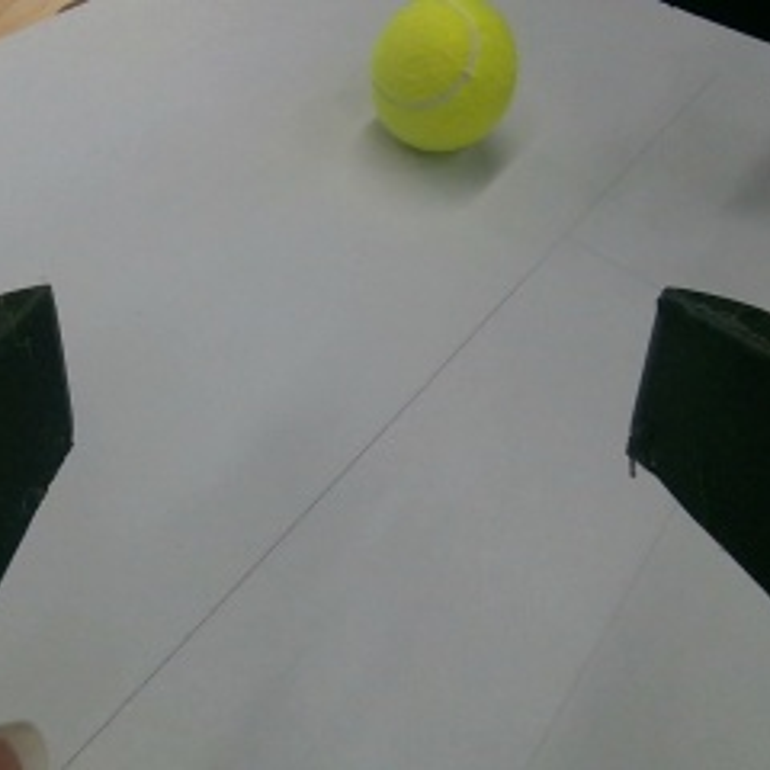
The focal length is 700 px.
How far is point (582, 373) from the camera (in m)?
0.265
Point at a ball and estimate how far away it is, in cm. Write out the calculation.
Location: (444, 75)
Edges: (370, 77), (514, 77)
Span in the image = 514 - 370 = 144 px
Actual span ≈ 6.2 cm
Depth = focal length * actual span / span in the image = 700 * 6.2 / 144 = 30.1 cm
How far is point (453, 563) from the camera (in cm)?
21.6
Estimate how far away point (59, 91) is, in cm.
34.6
